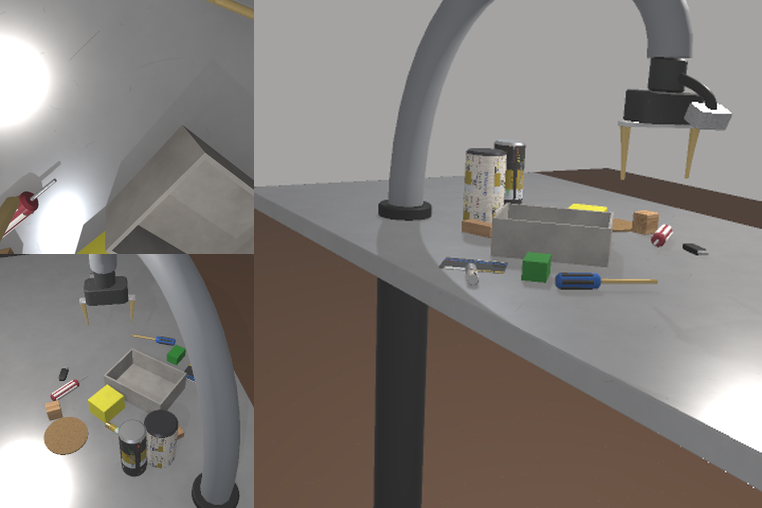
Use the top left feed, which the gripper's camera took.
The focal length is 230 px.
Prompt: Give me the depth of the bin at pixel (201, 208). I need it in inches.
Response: about 10.1 inches

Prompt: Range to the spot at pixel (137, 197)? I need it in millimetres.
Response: about 209 millimetres

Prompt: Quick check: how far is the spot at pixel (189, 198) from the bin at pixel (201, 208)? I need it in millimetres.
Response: about 20 millimetres

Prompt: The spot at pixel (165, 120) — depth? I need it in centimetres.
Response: about 21.8 centimetres

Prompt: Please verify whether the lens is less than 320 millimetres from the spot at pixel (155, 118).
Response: yes

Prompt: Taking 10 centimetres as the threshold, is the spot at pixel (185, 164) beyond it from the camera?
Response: yes

